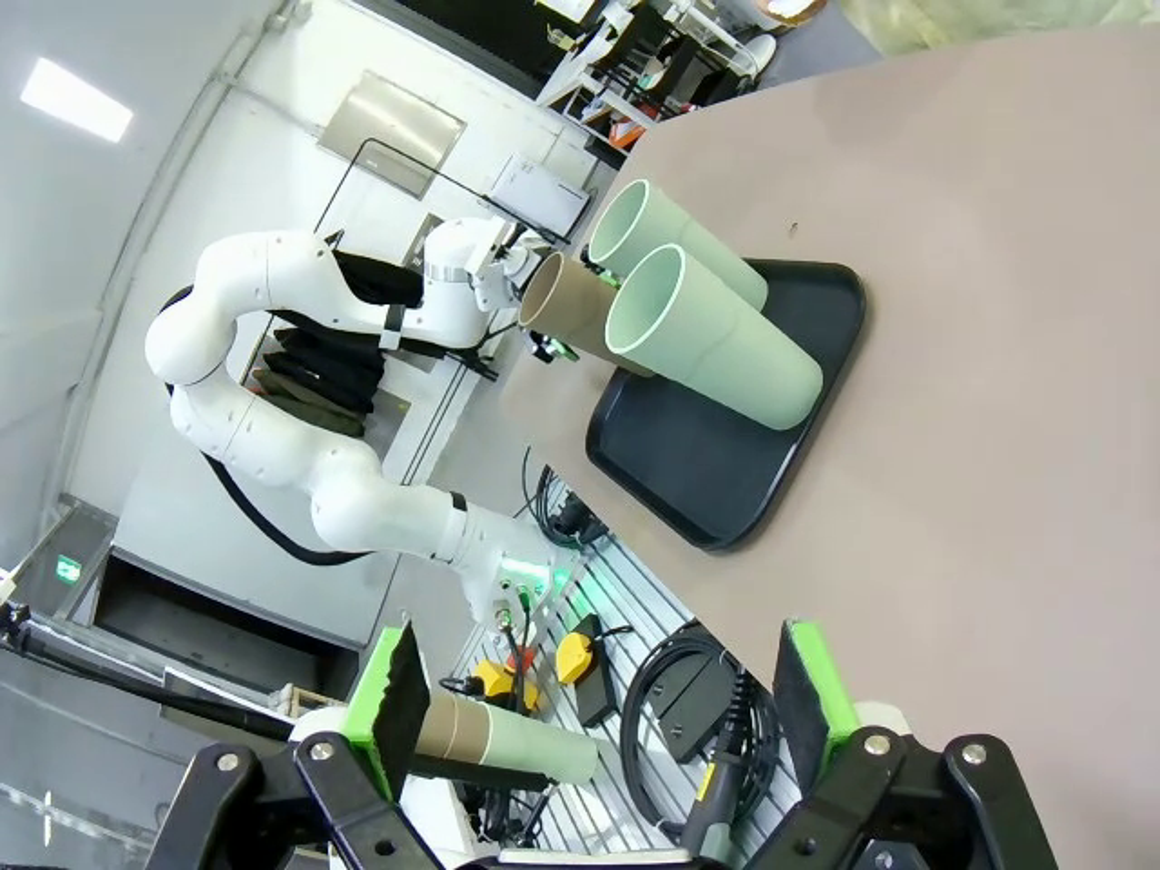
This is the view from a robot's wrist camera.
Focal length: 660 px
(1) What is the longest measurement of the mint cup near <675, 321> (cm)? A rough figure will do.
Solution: 17
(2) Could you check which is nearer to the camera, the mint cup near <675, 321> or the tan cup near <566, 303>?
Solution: mint cup
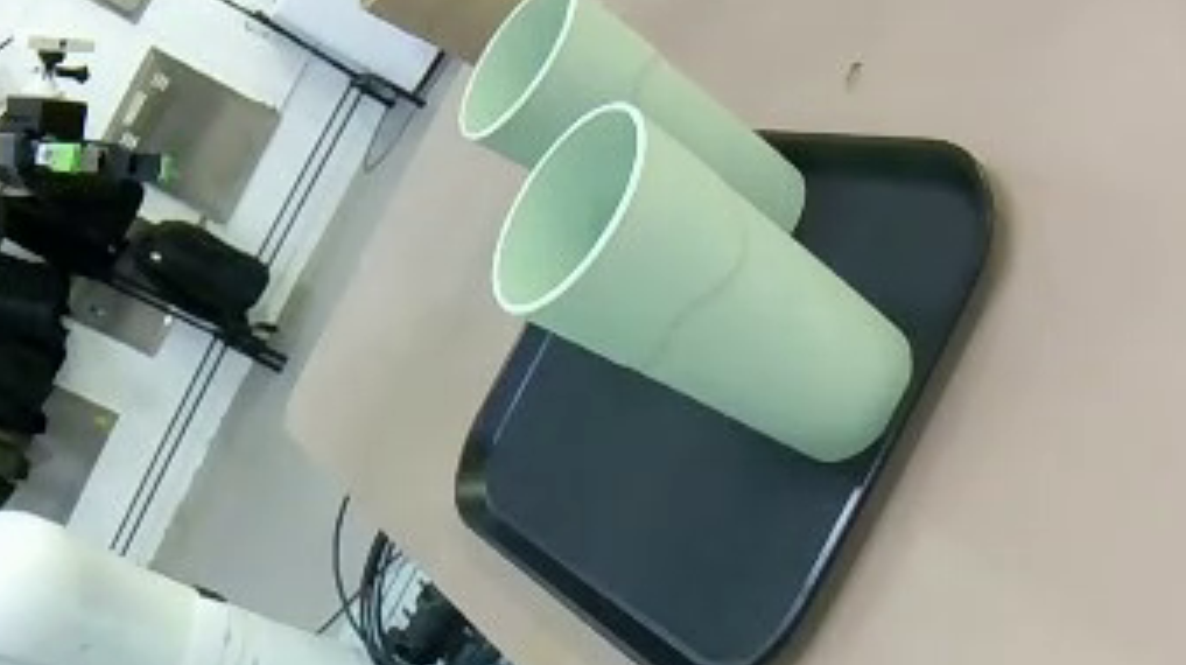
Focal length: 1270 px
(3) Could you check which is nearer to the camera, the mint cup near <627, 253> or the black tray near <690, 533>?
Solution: mint cup
